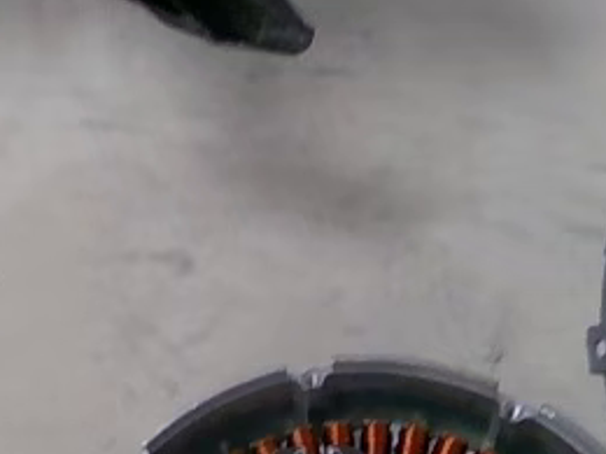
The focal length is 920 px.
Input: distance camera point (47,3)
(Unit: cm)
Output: roughly 26.1 cm
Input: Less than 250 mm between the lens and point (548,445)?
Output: yes
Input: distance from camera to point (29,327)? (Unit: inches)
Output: roughly 7.2 in
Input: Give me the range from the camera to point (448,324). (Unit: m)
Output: roughly 0.178 m
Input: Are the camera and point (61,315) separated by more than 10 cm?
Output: yes
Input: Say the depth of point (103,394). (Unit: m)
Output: roughly 0.171 m
